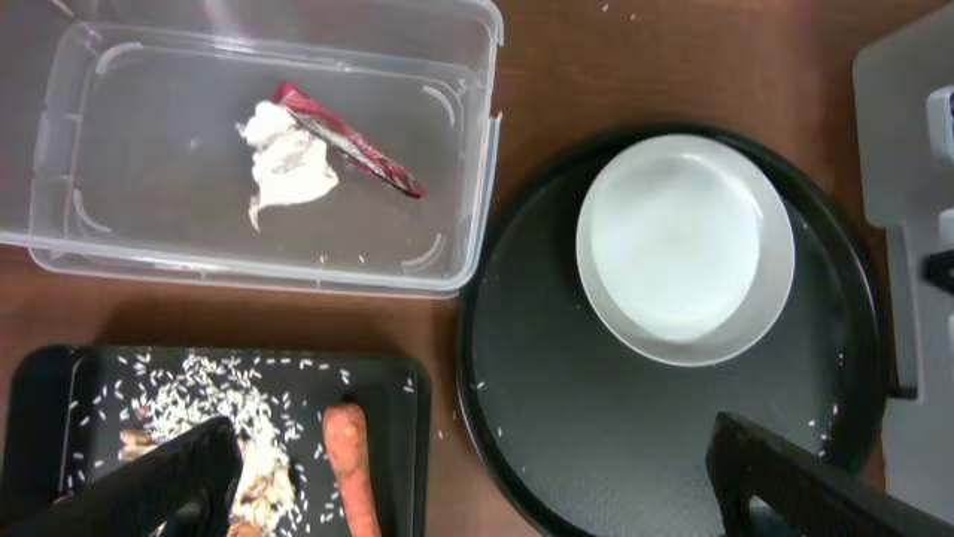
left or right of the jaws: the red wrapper Left
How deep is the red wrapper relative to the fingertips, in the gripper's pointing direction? 28.1 centimetres
